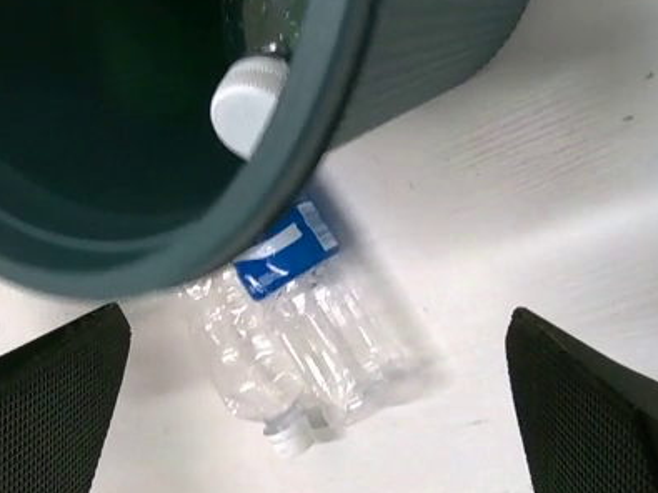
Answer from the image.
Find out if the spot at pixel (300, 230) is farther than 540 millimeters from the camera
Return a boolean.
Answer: false
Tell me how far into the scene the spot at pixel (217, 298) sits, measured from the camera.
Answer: about 507 millimeters
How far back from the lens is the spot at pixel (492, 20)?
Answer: about 279 millimeters
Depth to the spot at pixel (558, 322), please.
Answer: about 371 millimeters
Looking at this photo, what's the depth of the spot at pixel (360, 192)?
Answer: about 414 millimeters
